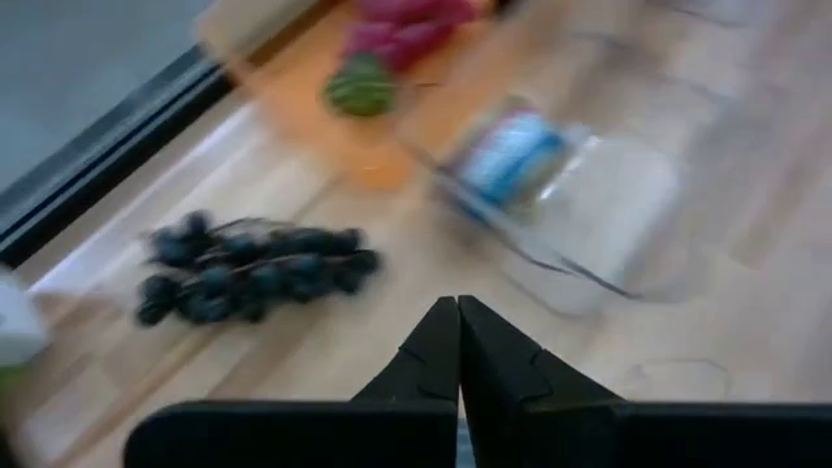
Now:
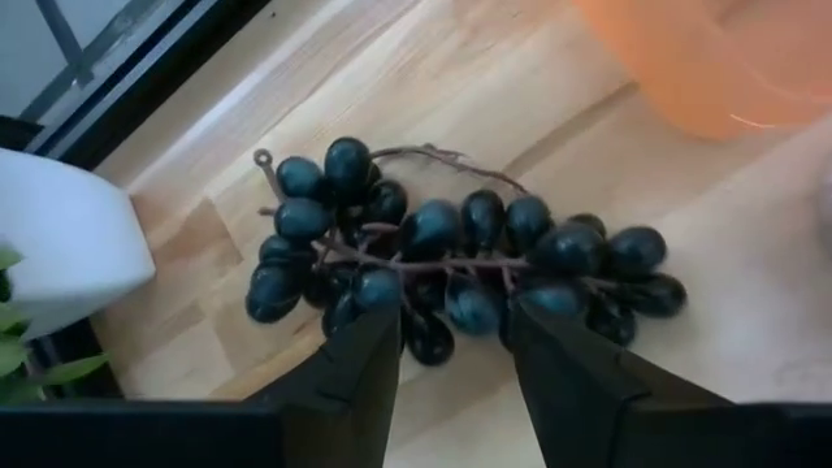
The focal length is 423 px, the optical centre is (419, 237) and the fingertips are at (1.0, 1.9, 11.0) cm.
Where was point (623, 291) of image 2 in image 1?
[345, 262]
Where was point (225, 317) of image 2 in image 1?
[111, 356]
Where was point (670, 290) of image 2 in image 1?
[368, 256]
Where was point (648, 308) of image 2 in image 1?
[359, 268]
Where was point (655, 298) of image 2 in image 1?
[361, 260]
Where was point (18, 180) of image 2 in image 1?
out of view
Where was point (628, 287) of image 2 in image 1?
[347, 259]
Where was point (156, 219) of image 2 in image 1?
[56, 304]
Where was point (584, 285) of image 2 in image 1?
[322, 258]
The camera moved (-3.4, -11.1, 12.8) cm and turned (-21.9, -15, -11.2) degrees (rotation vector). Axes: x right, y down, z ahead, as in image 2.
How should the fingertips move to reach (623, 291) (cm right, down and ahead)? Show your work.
Same point in image 1: (345, 262)
Lens distortion: small
Without the rotation = (345, 262) rotated by (21.9, 15, 11.2) degrees = (469, 91)
Parallax in y = 91 − 291 = -200 px
Pixels from centre = 91 − 237 = -146 px
Depth = (focal length × move down − pixels from centre × move ahead) ÷ parallax = (423 × (-11.1) − (-146) × 12.8) ÷ (-200) = (-4695.3 − (-1868.8)) ÷ (-200) = -2826.5 ÷ (-200) = 14.1 cm
Right of the camera = (x − centre x) × depth ÷ focal length = (623 − 419) × 14.1 ÷ 423 = 6.8 cm
Down from the camera = (y − centre y) × depth ÷ focal length = (291 − 237) × 14.1 ÷ 423 = 1.8 cm
Offset = (right, down, depth) − fingertips = (6.8, 1.8, 14.1) − (1.0, 1.9, 11.0) = (5.8, -0.1, 3.1) cm
Would closing now pinch that exact spot? no
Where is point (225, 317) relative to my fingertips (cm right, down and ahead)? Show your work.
Same point in image 1: (111, 356)
Lens distortion: small
Without the rotation = (111, 356) rotated by (21.9, 15, 11.2) degrees = (258, 143)
Parallax in y = 143 − 317 = -174 px
Pixels from centre = 143 − 237 = -94 px
Depth = (focal length × move down − pixels from centre × move ahead) ÷ parallax = (423 × (-11.1) − (-94) × 12.8) ÷ (-174) = (-4695.3 − (-1203.2)) ÷ (-174) = -3492.1 ÷ (-174) = 20.1 cm
Right of the camera = (x − centre x) × depth ÷ focal length = (225 − 419) × 20.1 ÷ 423 = -9.2 cm
Down from the camera = (y − centre y) × depth ÷ focal length = (317 − 237) × 20.1 ÷ 423 = 3.8 cm
Offset = (right, down, depth) − fingertips = (-9.2, 3.8, 20.1) − (1.0, 1.9, 11.0) = (-10.2, 1.9, 9.1) cm
Would closing now pinch that exact spot? no
